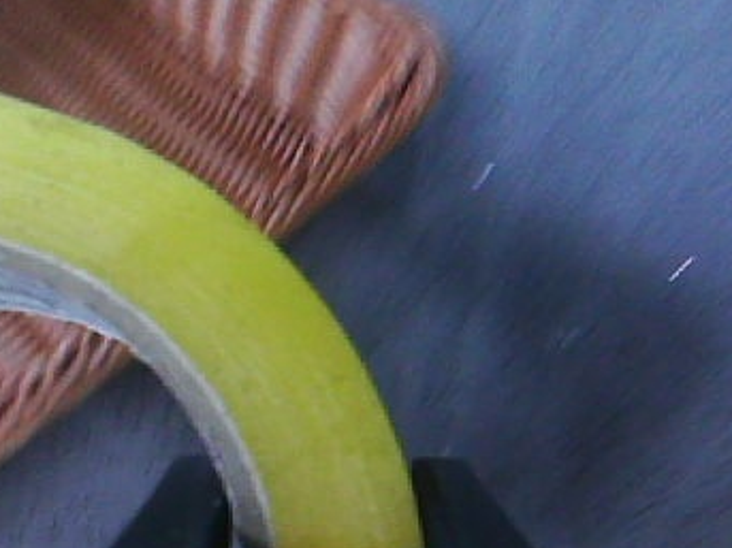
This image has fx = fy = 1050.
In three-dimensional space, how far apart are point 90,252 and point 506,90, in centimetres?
Approx. 37.2 cm.

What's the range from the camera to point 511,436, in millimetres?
Approx. 362 mm.

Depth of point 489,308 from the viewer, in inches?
Approx. 15.3 in.

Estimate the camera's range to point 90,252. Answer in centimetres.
Approx. 9.3 cm.

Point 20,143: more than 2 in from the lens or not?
Yes.

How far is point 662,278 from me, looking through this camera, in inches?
Approx. 15.5 in.

